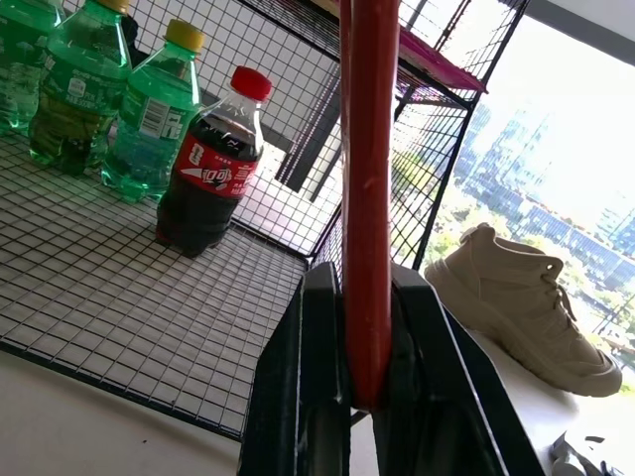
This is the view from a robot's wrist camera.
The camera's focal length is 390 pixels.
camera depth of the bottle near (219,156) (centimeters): 29
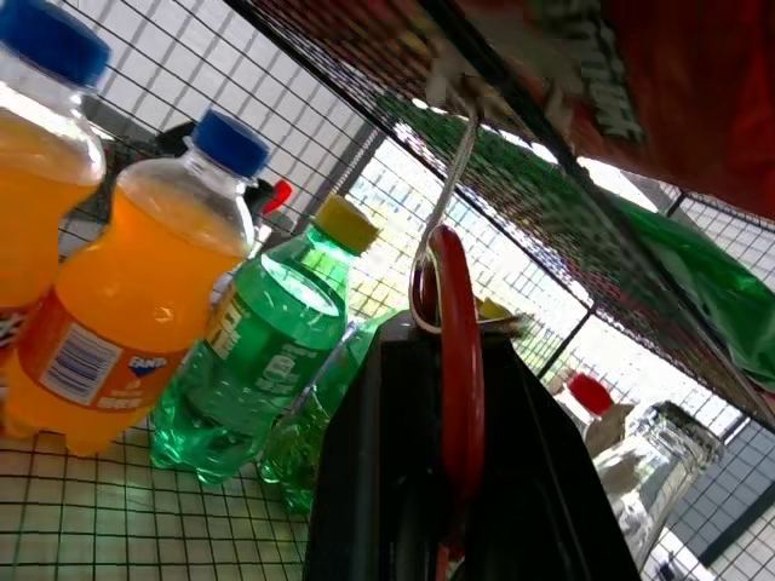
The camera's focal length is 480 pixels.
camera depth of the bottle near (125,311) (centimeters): 19
